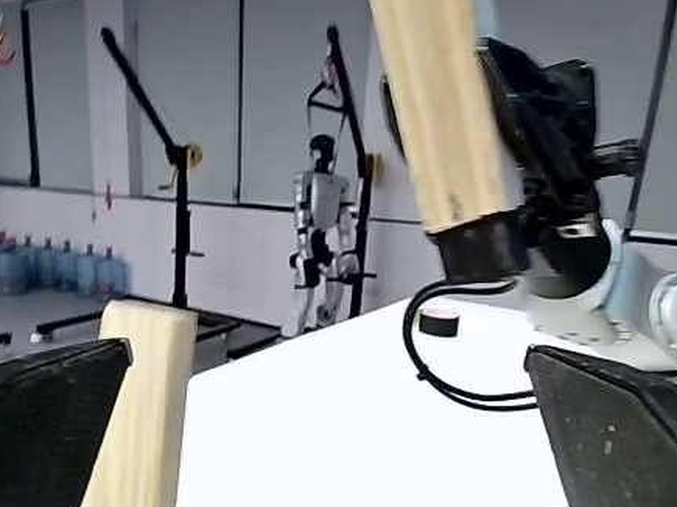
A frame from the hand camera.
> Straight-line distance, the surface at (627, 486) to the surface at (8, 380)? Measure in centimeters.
8.8 cm
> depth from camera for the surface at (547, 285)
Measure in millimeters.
306 mm
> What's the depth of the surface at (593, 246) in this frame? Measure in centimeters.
29.7 cm
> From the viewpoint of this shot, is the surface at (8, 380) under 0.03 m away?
No
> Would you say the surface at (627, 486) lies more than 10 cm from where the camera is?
No
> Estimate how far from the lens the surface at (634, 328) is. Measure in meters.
0.310 m
